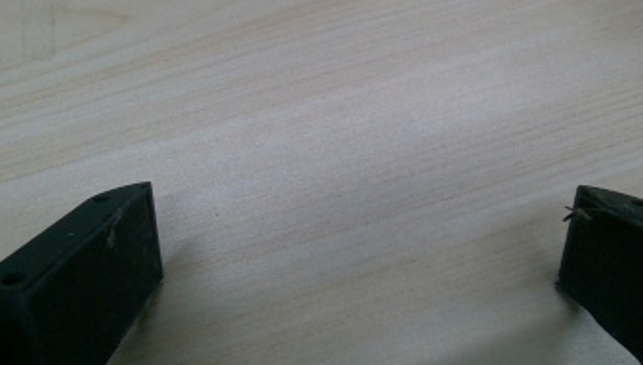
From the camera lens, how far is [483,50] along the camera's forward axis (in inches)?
4.86

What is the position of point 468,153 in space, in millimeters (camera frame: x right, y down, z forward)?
(38, -8, 108)

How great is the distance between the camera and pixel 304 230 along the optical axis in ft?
0.328

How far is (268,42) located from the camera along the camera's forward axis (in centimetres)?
12.6

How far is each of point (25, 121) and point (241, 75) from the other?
0.061 metres

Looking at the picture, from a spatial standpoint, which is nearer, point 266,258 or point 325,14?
point 266,258

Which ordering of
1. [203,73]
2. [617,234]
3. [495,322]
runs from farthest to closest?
[203,73], [495,322], [617,234]

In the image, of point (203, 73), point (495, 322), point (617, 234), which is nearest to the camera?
point (617, 234)

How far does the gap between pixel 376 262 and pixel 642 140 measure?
0.262 feet

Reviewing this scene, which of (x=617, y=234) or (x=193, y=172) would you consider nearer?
(x=617, y=234)

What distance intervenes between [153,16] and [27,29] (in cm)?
4.0

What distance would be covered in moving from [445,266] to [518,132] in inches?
1.71

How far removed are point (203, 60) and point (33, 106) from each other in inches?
1.94

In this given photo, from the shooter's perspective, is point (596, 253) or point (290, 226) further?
point (290, 226)

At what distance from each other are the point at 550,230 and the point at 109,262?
95 millimetres

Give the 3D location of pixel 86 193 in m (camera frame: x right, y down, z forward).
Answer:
(-0.060, 0.003, 0.105)

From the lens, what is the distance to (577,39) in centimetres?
12.5

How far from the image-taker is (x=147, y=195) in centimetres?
8.0

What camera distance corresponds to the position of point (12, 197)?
10.5cm

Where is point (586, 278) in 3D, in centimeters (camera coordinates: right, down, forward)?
(5.0, 1.8, 7.8)

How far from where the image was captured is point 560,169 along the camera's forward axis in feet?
0.348

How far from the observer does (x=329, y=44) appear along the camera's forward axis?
12.5 centimetres

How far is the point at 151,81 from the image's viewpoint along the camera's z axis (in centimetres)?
12.0
